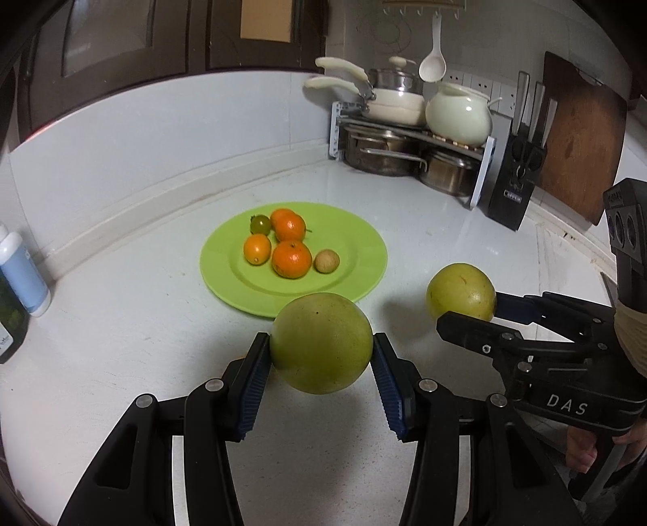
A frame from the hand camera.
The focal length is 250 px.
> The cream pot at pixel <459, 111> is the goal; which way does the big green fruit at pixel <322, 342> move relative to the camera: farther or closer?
Farther.
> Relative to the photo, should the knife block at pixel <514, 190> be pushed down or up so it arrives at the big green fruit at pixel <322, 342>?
Down.
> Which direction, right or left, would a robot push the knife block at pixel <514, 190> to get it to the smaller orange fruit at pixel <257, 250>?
Left.
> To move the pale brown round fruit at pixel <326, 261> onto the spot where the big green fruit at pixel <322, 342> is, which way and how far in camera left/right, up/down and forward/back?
Left: 0.6 cm / down: 4.1 cm / back: 16.7 cm.
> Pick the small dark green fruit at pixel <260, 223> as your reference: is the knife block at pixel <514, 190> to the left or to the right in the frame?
Right.
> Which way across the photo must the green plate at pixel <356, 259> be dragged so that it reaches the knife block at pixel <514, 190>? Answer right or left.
Right.
